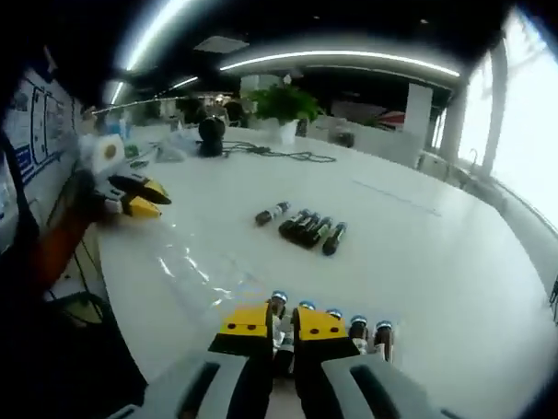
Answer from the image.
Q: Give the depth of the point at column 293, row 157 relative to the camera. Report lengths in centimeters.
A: 69.1
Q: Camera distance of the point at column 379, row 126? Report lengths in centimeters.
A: 410.6
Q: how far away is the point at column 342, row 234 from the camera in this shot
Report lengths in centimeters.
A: 26.2
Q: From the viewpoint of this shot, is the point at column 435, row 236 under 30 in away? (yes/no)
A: Yes.
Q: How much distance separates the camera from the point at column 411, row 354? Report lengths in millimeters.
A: 110
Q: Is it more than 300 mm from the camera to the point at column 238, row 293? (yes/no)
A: No.
